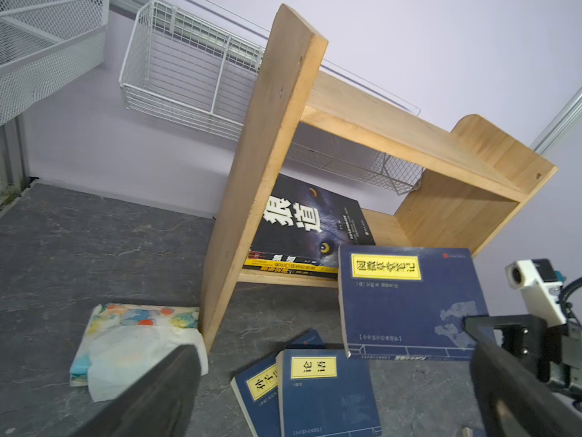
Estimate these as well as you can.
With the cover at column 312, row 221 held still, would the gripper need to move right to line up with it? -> nope
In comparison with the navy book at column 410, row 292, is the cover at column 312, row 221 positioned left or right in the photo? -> left
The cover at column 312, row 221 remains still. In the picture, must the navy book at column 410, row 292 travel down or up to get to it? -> up
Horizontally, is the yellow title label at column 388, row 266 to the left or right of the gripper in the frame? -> right
